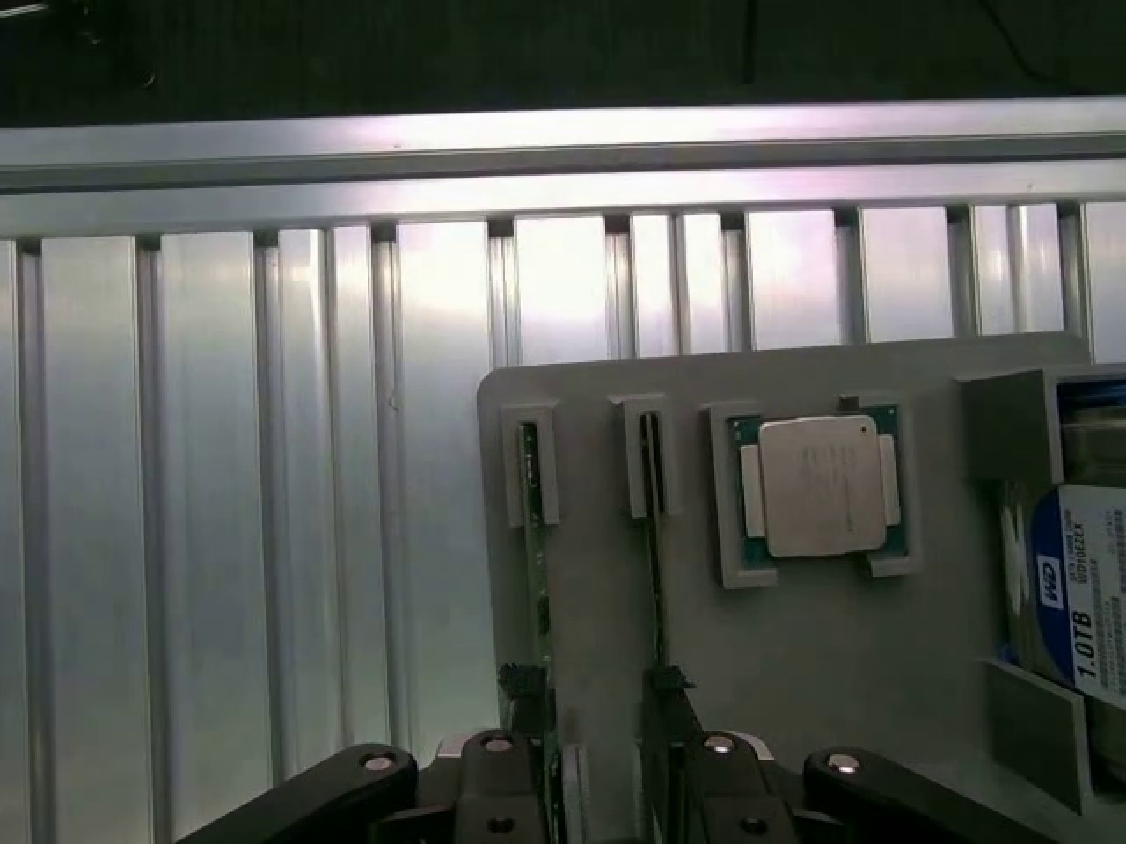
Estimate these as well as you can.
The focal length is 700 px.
Measured across, the square silver processor chip @ 822,473 comes to 3.8 cm.
